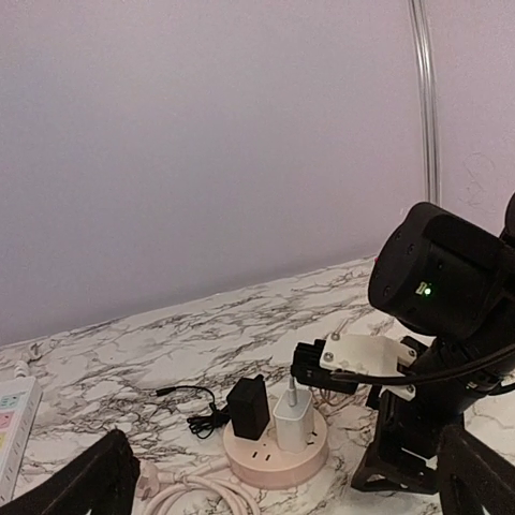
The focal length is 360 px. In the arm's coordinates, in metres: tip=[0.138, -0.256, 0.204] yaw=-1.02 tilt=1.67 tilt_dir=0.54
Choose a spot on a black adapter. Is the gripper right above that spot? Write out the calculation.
Black adapter: at (248, 406)
Spot straight below the gripper: below the picture
Error right in the picture ≈ -0.042 m
Error up in the picture ≈ 0.172 m
Picture right, in the arm's axes = (cos(yaw), sin(yaw)) = (cos(-1.02), sin(-1.02)) = (0.523, -0.852)
Picture up, in the arm's axes = (-sin(yaw), cos(yaw)) = (0.852, 0.523)
Move = error right × picture right + error up × picture up = -0.042 × (0.523, -0.852) + 0.172 × (0.852, 0.523) = (0.125, 0.126) m
New position = tip + move = (0.138, -0.256) + (0.125, 0.126) = (0.263, -0.130) m
Distance to move = √(0.125² + 0.126²) = 0.177 m
Lined up (within 0.02 m)? 0.177 ≥ 0.02, so no
